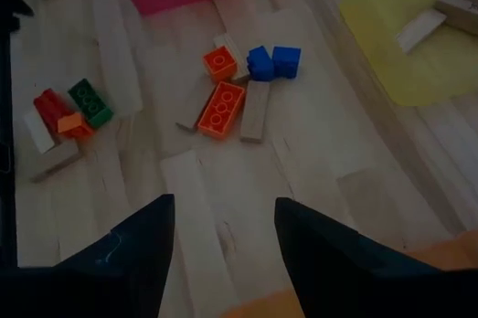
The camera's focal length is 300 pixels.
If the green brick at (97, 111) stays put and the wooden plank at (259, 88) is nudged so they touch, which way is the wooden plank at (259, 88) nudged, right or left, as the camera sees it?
left
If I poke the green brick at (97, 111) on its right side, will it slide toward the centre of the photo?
no
